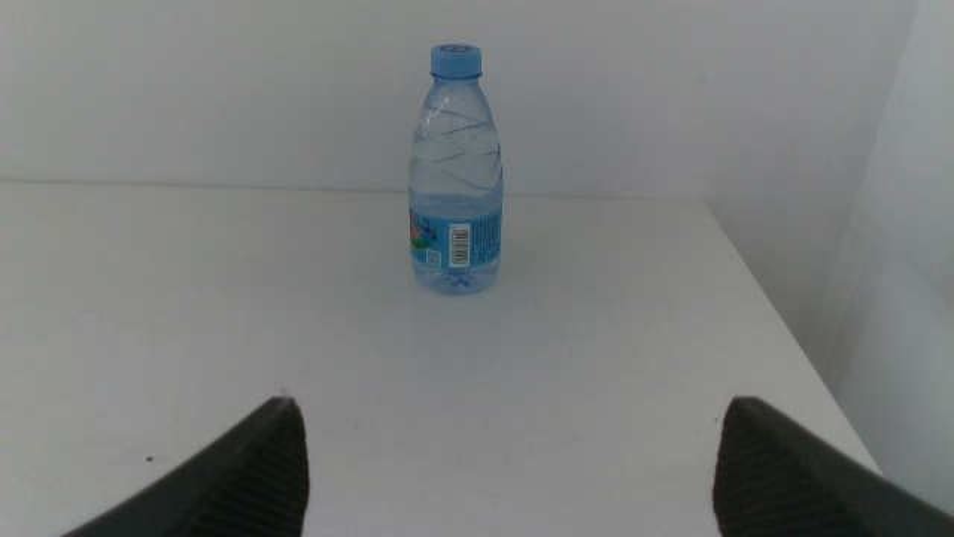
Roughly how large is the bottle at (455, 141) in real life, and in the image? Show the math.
Physical size ≈ 16.5 cm
Opposite edges: (455, 45), (455, 293)
Size in pixels = 293 − 45 = 248 px
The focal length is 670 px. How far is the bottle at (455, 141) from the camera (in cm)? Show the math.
Depth = focal length × physical size ÷ size in pixels = 670 × 16.5 ÷ 248 = 44.6 cm
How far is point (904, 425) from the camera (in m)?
0.556
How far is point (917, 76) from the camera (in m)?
0.547
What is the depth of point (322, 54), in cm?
57.7
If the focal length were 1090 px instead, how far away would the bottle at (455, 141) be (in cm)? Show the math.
Depth = focal length × physical size ÷ size in pixels = 1090 × 16.5 ÷ 248 = 72.5 cm
